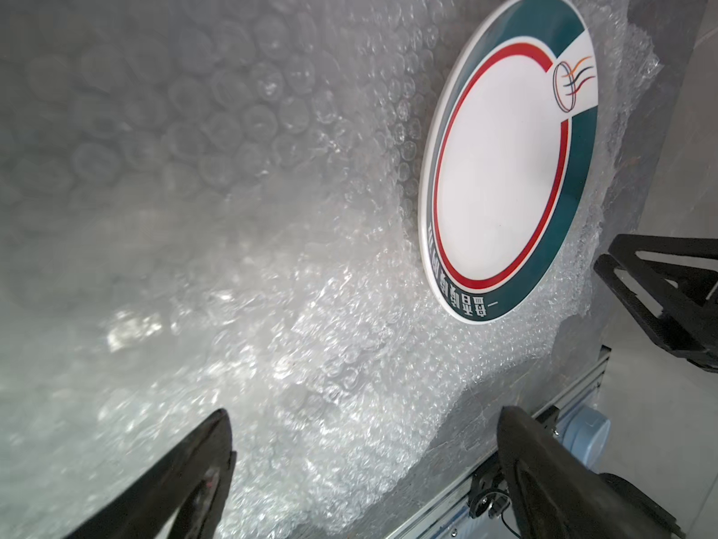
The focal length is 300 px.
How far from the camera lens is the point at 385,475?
246 mm

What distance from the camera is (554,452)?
0.072m

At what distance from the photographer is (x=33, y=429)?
111 millimetres

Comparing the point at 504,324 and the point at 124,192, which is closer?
the point at 124,192

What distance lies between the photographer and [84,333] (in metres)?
0.111

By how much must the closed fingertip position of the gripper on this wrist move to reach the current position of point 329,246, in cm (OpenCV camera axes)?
(-1.8, -5.9, 5.8)

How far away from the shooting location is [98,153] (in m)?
0.099

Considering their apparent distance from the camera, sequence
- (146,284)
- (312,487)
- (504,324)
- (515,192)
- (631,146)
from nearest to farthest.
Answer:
1. (146,284)
2. (312,487)
3. (515,192)
4. (504,324)
5. (631,146)

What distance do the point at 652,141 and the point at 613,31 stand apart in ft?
0.784

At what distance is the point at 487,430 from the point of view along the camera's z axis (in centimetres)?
33.9

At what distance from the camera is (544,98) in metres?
0.212

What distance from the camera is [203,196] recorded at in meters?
0.118

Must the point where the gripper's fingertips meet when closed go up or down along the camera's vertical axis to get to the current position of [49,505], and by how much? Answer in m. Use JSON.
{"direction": "down", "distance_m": 0.037}

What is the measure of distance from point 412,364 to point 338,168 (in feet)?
0.469

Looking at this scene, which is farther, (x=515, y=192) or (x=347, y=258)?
(x=515, y=192)

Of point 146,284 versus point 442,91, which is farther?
point 442,91

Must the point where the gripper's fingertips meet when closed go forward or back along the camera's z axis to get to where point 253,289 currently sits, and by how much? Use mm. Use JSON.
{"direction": "forward", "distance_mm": 43}

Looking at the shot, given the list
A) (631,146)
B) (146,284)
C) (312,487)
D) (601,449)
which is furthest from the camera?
(601,449)

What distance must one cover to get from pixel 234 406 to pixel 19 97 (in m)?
0.132

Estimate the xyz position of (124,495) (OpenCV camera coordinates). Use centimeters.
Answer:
(-4.8, 4.4, 6.5)

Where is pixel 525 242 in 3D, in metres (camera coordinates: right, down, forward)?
(0.142, -0.022, 0.252)

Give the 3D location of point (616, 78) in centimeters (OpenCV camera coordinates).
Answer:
(24.5, -17.0, 27.4)

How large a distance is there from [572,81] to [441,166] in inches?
5.50

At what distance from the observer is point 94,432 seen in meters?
0.122

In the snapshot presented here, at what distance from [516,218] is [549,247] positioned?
51mm

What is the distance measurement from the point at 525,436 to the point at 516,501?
21 mm

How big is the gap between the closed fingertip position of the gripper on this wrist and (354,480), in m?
0.159
